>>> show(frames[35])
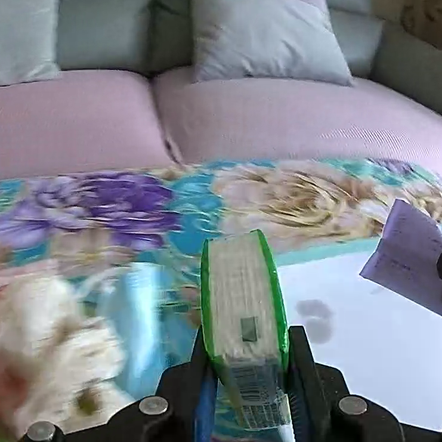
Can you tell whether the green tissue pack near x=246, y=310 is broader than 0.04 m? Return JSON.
{"value": false}
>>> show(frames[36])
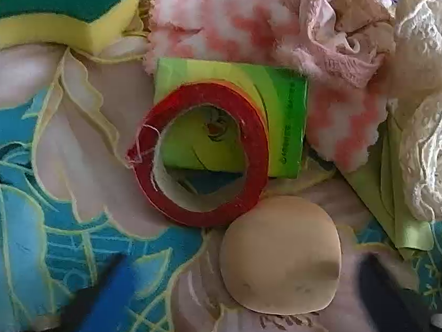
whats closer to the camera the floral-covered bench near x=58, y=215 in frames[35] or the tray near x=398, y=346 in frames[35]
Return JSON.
{"value": "tray"}
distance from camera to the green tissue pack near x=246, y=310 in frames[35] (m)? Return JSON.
{"value_m": 0.101}
